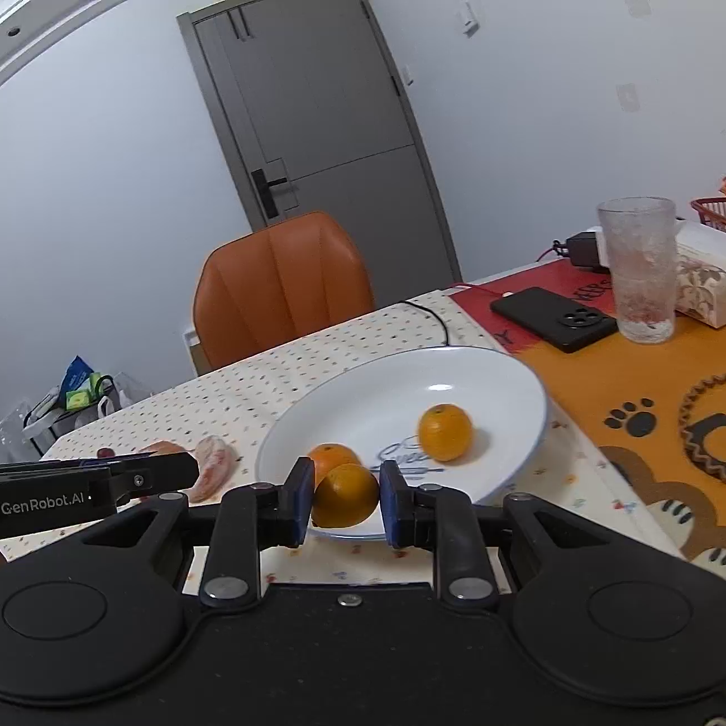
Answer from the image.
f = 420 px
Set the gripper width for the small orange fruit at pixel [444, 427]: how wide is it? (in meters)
0.037m

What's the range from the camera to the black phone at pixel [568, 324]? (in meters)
0.378m

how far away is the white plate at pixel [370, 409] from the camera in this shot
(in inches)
14.0in

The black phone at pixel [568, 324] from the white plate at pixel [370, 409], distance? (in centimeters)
21.9cm

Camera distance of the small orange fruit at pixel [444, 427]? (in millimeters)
264mm

